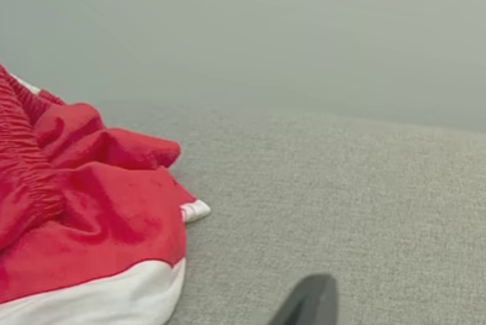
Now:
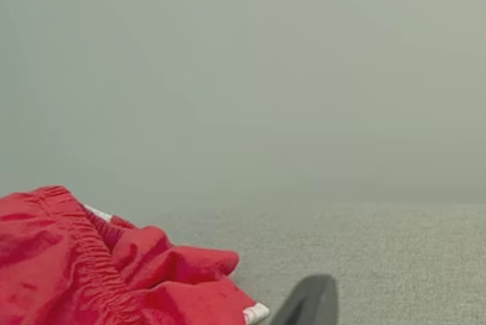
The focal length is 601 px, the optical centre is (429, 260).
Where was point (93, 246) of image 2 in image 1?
[10, 112]
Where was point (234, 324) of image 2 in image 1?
[169, 217]
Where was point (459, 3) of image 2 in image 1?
out of view
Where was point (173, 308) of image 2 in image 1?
[99, 192]
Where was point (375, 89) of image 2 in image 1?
out of view
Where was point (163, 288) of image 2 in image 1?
[89, 169]
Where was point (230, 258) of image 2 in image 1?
[170, 149]
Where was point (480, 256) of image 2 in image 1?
[445, 177]
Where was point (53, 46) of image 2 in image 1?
out of view
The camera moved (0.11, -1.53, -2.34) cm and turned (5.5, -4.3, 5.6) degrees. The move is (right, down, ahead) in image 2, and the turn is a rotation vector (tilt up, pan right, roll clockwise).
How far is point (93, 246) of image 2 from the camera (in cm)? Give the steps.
In image 1: (10, 112)
Lens distortion: too large to triangulate
Estimated depth ~ 30.5 cm
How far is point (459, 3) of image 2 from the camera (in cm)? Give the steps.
In image 1: out of view, so can't triangulate
Estimated depth ~ 70.8 cm
